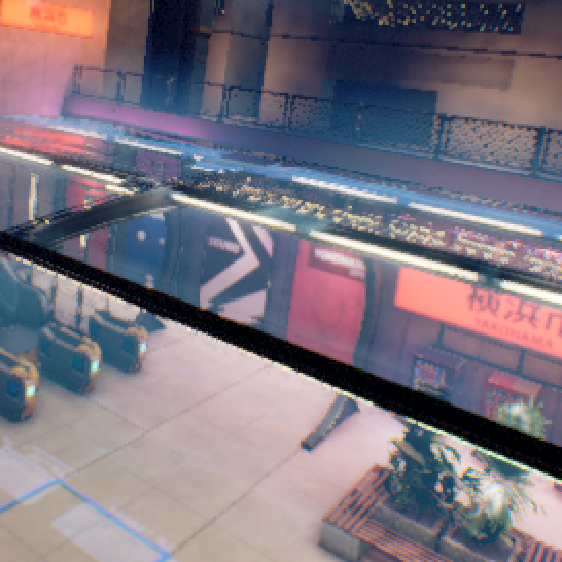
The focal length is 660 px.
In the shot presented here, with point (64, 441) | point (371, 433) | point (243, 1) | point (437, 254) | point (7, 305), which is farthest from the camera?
point (243, 1)

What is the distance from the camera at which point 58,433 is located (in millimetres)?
15811

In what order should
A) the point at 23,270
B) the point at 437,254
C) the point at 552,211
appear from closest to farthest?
the point at 437,254
the point at 552,211
the point at 23,270

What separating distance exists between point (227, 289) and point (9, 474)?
1011cm

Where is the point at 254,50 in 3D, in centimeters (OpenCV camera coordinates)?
(-204, -1731, 4710)

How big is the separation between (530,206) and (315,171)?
22.1ft

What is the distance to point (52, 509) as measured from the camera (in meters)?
13.4

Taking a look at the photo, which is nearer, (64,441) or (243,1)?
(64,441)

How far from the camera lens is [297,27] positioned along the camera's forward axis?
41725mm

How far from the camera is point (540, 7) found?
114 ft

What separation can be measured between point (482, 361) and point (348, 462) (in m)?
4.69

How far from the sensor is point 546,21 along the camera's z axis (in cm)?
3483

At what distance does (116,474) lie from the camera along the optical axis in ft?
48.6

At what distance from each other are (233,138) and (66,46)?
8.92 metres

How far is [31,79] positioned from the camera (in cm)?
2361

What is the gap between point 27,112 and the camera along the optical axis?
78.5 feet

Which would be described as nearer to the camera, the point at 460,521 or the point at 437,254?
the point at 437,254

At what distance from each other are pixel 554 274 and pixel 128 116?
1507cm

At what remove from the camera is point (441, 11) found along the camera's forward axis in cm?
3823

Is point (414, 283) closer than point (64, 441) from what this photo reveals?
No

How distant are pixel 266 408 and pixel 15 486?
712 centimetres

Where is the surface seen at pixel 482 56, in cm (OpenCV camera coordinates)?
(1112, -1270, 3673)

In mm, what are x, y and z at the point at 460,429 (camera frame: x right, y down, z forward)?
(1174, 947, 4883)
